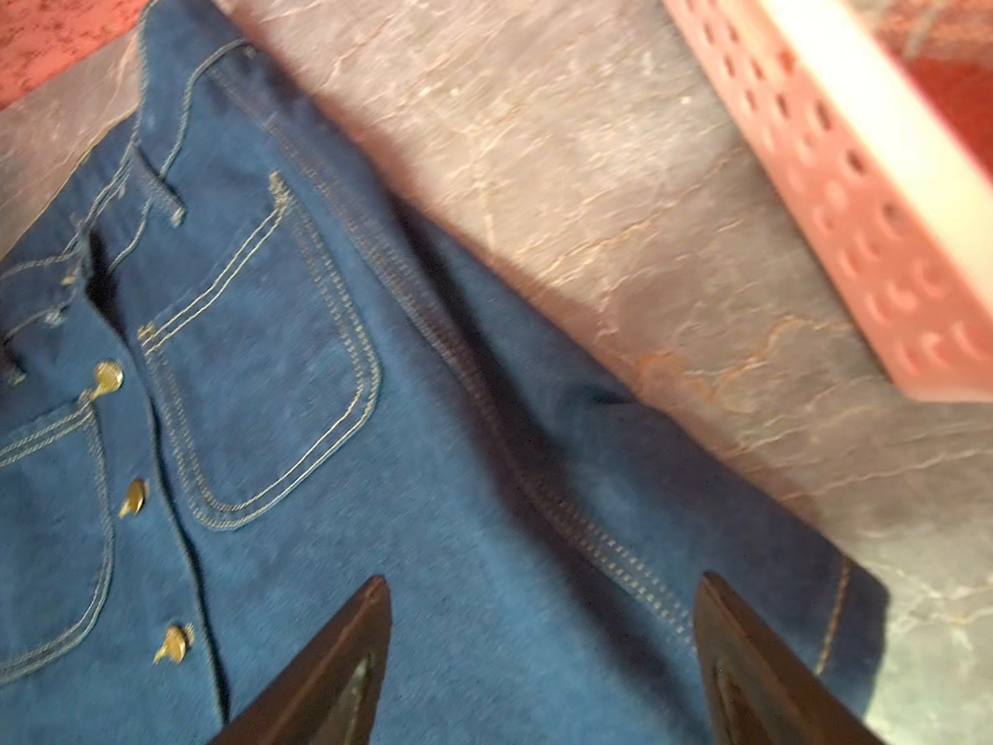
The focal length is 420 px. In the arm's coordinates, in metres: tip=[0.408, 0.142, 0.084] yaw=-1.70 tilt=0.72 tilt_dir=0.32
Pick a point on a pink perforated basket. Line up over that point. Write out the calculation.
Pink perforated basket: pixel (943, 334)
Spot straight below the gripper: (585, 544)
Gap right in the picture ≈ 0.093 m
Gap up in the picture ≈ 0.057 m
Picture right, in the arm's axes = (cos(yaw), sin(yaw)) = (cos(-1.70), sin(-1.70)) = (-0.129, -0.992)
Picture up, in the arm's axes = (-sin(yaw), cos(yaw)) = (0.992, -0.129)
Move = gap right × picture right + gap up × picture up = 0.093 × (-0.129, -0.992) + 0.057 × (0.992, -0.129) = (0.045, -0.100) m
New position = tip + move = (0.408, 0.142) + (0.045, -0.100) = (0.453, 0.042) m
Distance to move = √(0.045² + (-0.100)²) = 0.110 m
Already lined up (within 0.02 m)? 0.110 ≥ 0.02, so no
